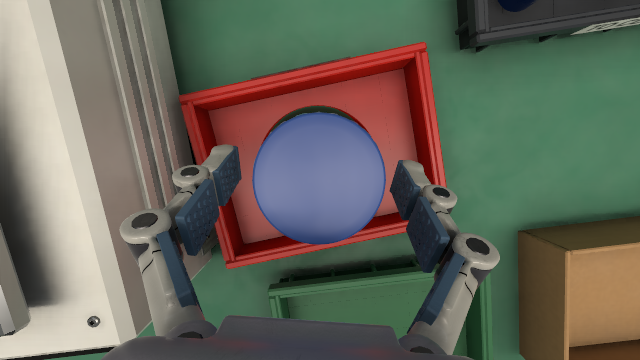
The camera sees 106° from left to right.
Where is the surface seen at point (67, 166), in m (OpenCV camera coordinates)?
(-0.121, -0.006, 0.116)

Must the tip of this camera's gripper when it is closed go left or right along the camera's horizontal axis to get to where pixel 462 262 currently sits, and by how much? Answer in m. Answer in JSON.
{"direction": "right", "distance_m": 0.050}

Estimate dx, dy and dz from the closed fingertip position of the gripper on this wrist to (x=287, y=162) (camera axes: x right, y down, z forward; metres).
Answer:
(-0.010, -0.003, -0.056)

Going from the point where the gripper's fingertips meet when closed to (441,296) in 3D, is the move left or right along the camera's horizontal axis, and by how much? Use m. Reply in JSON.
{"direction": "right", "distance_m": 0.037}

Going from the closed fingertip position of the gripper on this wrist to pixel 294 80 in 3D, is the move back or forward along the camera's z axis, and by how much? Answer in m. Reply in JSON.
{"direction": "forward", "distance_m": 0.051}

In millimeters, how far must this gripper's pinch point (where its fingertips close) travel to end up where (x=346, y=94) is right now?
110

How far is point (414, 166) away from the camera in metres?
0.132

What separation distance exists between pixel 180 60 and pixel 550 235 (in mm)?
370

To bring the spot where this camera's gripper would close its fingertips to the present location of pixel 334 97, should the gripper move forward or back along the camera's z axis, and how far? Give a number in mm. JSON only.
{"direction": "forward", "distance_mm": 78}

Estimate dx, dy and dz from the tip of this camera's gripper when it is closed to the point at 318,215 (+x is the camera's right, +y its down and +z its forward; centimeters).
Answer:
(0.1, 1.5, -5.4)

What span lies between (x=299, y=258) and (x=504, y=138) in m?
0.227

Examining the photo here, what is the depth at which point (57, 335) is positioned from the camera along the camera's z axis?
128 millimetres

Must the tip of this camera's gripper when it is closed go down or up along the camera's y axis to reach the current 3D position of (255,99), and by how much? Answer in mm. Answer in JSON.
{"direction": "up", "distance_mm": 69}

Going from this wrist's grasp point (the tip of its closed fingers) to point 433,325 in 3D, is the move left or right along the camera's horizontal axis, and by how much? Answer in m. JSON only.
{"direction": "right", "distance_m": 0.034}

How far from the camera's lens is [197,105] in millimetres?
196

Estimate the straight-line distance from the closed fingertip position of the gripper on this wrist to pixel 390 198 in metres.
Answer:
0.116

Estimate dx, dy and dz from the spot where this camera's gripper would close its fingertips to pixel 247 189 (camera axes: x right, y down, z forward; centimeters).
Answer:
(-6.6, 1.2, 8.8)

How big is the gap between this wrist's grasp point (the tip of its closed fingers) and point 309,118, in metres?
0.061

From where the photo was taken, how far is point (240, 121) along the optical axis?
0.720 ft

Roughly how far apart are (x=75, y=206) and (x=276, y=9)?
0.204m
